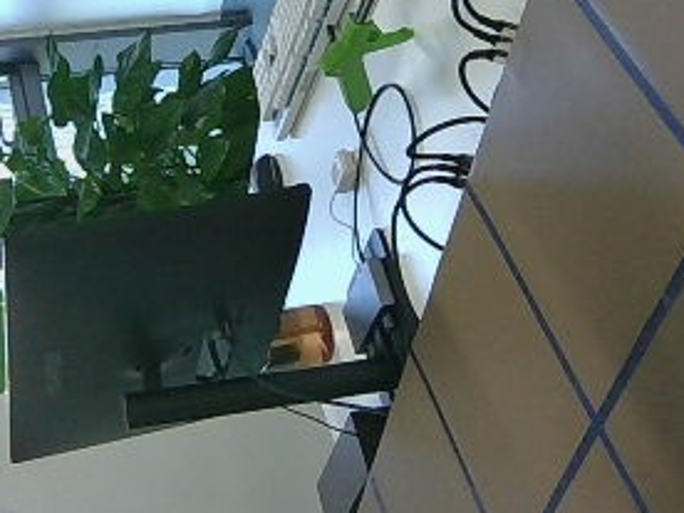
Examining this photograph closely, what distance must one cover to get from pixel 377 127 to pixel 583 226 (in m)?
0.537

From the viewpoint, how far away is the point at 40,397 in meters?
1.284

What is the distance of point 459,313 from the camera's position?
103.6cm

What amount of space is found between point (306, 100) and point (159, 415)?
49.9 cm

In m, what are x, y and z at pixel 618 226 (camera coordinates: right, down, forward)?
(0.181, -0.020, 0.772)

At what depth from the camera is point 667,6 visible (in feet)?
2.238

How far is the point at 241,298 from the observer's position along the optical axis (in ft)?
4.200

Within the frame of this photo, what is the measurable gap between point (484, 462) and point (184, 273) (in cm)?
36.7

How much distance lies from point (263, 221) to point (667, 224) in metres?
0.545

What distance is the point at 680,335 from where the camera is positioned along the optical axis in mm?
732

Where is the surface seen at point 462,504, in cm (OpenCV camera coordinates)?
(10.9, 22.5, 109.7)

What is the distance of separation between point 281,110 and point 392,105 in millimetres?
375

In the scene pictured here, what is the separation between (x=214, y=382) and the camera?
1.317m

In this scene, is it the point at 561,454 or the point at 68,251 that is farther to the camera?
the point at 68,251

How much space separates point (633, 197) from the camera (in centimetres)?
75.1

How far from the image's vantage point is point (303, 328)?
1.584m

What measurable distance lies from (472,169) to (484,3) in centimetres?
16.1

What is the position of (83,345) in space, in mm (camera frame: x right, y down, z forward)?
(-276, 95, 1233)

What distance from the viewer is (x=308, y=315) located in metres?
1.584
